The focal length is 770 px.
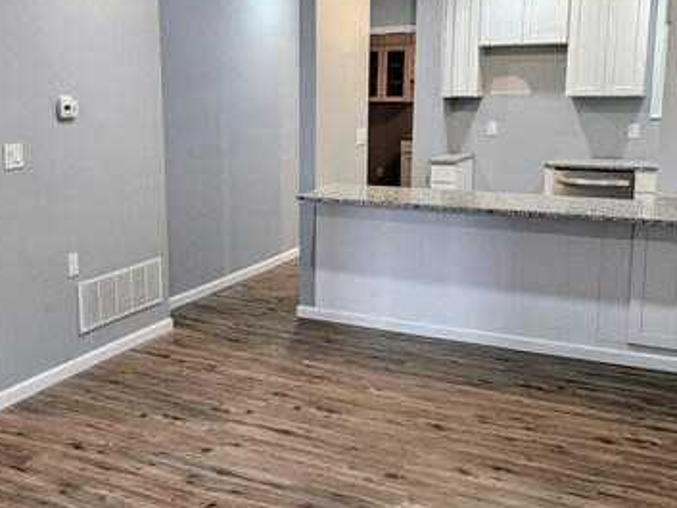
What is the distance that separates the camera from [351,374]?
432 cm

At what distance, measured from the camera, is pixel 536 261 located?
4.66 meters

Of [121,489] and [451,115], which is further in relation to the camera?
[451,115]

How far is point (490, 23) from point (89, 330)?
14.3ft

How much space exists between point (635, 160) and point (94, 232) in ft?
15.1

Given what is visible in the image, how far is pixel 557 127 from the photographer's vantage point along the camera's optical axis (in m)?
6.94

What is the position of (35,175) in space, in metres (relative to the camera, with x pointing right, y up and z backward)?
(-1.53, 0.40, -3.76)

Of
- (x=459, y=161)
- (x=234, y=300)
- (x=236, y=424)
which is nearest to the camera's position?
(x=236, y=424)

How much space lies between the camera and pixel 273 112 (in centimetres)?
653

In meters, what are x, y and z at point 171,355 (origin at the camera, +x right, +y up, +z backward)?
(-0.99, -0.60, -4.54)

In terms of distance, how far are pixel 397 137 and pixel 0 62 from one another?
5023 millimetres

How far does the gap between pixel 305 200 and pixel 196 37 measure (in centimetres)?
149

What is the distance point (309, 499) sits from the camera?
119 inches

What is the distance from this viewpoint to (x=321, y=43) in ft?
16.3

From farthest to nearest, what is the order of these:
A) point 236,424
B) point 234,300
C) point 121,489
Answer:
point 234,300 > point 236,424 > point 121,489

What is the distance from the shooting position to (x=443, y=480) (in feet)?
10.6

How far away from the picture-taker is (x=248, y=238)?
6.35 metres

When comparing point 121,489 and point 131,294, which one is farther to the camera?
point 131,294

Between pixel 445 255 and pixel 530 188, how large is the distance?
2558 millimetres

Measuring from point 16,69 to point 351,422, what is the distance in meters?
2.34

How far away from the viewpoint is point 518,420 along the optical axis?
150 inches

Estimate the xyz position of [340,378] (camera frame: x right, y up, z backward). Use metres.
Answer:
(0.00, -0.67, -4.26)

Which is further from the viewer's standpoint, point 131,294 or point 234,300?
point 234,300
